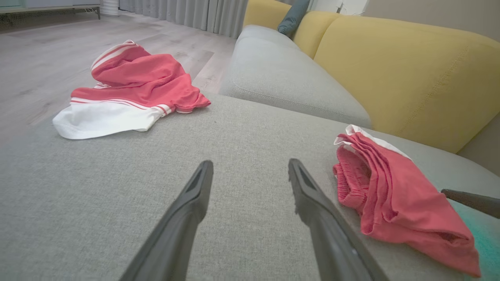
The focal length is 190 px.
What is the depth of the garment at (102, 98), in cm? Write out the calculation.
True size ≈ 22.4 cm
Edge pixels: (53, 119), (181, 67)
Size in pixels = √((181 - 53)² + (119 - 67)²) = 138 px
Depth = focal length × true size / size in pixels = 190 × 22.4 / 138 = 30.8 cm
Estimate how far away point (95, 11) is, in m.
2.251
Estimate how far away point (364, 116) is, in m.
0.691
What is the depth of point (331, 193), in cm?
24.8
